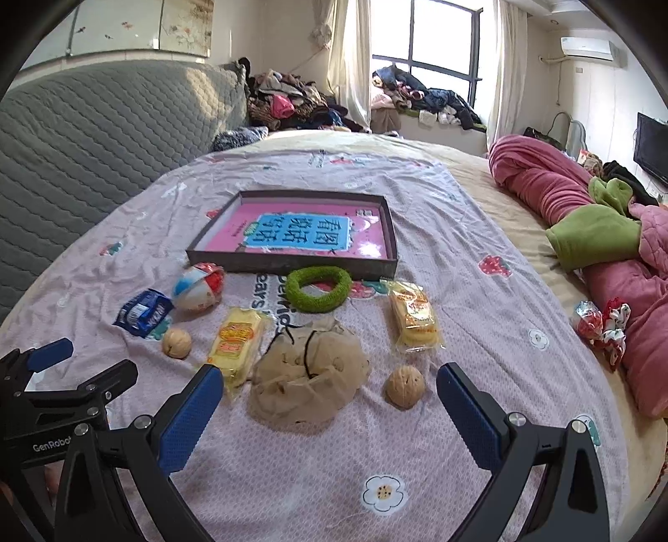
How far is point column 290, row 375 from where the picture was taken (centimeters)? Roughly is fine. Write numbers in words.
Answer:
seventeen centimetres
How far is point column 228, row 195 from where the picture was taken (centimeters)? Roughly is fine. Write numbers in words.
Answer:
fifty-three centimetres
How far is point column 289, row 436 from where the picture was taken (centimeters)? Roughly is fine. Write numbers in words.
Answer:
seventeen centimetres
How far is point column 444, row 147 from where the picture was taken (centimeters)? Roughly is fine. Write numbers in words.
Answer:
one hundred thirty-two centimetres
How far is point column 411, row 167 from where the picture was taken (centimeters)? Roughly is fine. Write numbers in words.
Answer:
seventy-four centimetres
